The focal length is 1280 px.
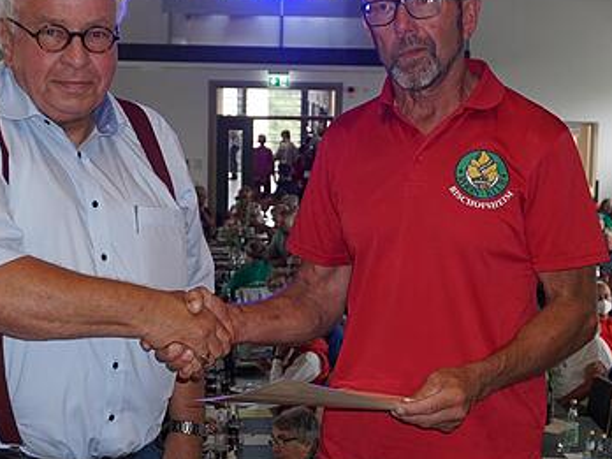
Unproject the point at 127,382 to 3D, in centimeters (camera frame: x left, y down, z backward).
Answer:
(30, 26, -214)

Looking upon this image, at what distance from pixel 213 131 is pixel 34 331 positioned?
756 inches

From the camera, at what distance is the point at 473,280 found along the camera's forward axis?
2.24 m

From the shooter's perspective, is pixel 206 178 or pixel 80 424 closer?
pixel 80 424

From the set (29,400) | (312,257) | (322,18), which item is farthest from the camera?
(322,18)

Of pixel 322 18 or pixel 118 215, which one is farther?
pixel 322 18

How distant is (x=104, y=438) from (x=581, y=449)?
16.9ft

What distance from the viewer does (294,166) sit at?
66.5ft

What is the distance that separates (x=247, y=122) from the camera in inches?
839

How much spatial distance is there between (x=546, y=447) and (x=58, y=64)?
5.37 meters

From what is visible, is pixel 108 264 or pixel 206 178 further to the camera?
pixel 206 178

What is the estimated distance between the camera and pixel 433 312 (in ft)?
7.39

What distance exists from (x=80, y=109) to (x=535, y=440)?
103 cm

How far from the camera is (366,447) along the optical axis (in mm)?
2356

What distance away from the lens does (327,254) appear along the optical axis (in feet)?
8.21

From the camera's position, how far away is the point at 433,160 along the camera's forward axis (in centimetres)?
228

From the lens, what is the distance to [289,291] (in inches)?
100

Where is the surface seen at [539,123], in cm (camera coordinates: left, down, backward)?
(-42, -19, -231)

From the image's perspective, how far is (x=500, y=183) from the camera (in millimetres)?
2247

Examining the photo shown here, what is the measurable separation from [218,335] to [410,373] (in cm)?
38

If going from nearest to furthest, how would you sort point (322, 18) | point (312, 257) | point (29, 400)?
point (29, 400) < point (312, 257) < point (322, 18)

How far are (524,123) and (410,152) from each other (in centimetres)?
21

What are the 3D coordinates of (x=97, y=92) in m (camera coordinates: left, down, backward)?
(0.34, -0.22, -2.07)
